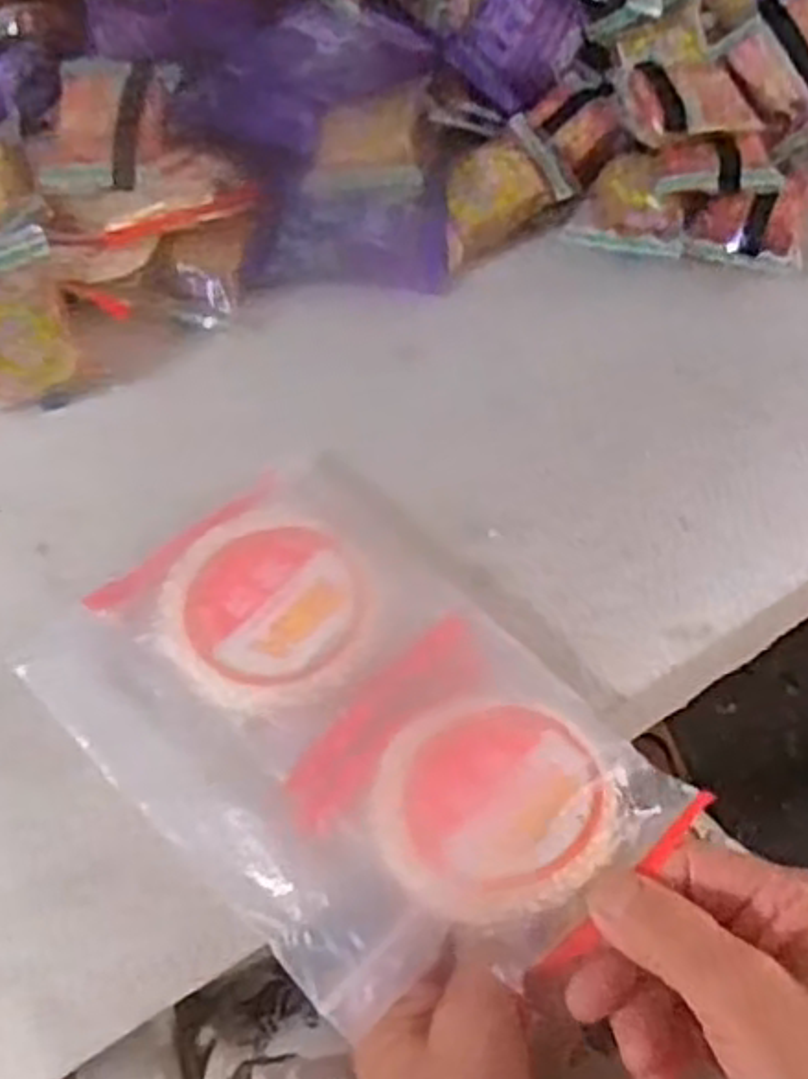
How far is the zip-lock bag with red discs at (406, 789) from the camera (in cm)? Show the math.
Edges: (178, 534), (554, 953)
Real size ≈ 19.0 cm
Apparent size = √((554 - 178)² + (953 - 534)²) = 563 px
Focal length ≈ 1140 px
Distance = focal length × real size / apparent size = 1140 × 19.0 / 563 = 38.5 cm
